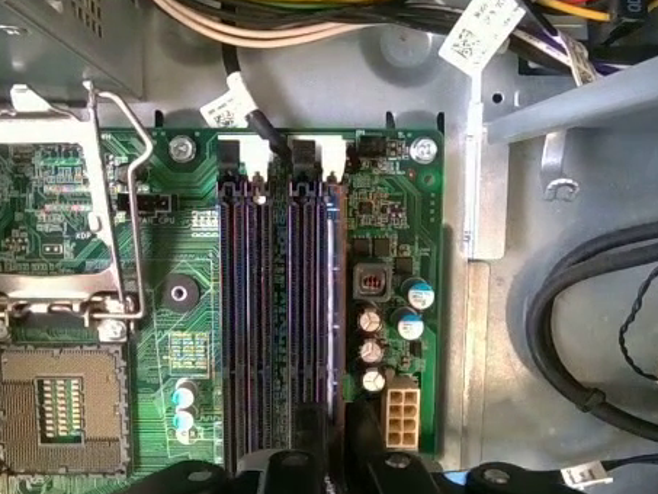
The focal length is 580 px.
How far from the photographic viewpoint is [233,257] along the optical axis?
161 millimetres

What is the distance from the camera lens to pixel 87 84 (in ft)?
0.458

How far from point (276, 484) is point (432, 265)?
92 mm

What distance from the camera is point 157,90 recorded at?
17.8 centimetres

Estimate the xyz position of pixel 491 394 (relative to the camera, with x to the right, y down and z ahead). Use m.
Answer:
(0.056, 0.051, 0.199)

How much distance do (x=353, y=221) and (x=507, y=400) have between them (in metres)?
0.086

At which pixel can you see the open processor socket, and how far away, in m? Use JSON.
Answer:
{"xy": [63, 401], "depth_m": 0.172}

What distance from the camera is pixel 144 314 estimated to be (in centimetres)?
16.8

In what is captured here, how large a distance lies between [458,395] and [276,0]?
139 millimetres

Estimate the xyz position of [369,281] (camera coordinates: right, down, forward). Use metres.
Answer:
(0.012, 0.010, 0.171)

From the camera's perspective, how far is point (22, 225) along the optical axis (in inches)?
6.58

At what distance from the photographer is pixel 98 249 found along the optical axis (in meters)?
0.169

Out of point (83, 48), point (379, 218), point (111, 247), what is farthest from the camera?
point (379, 218)

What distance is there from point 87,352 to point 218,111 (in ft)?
0.276

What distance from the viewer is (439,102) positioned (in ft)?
0.609

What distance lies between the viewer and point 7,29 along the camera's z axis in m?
0.100

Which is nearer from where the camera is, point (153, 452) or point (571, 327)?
point (153, 452)

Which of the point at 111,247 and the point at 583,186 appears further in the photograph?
the point at 583,186

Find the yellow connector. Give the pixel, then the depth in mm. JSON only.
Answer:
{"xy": [403, 417], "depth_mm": 171}
